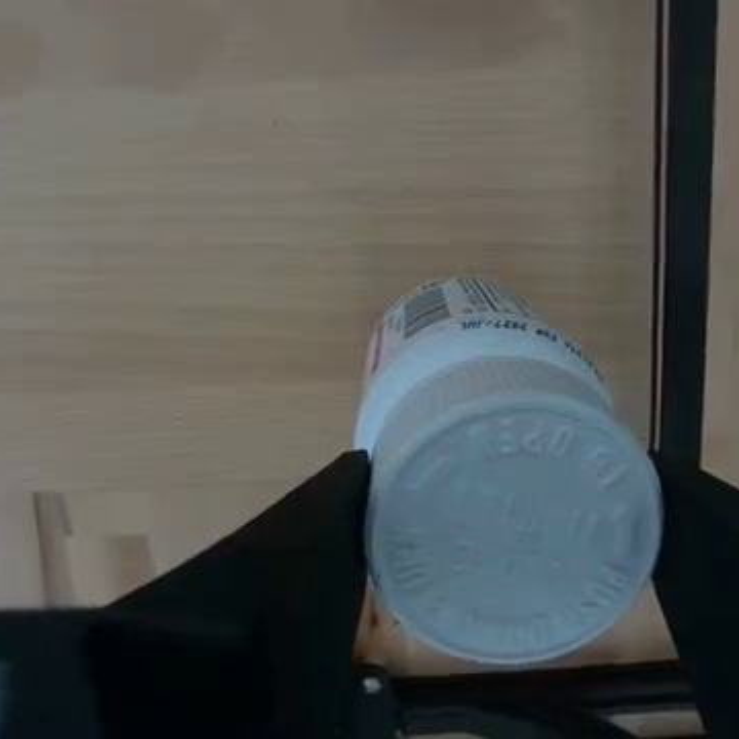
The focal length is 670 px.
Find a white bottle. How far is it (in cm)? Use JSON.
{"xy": [499, 483], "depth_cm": 9.4}
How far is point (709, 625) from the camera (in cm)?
8.4
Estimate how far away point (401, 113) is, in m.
0.185
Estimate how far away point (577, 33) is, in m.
0.183
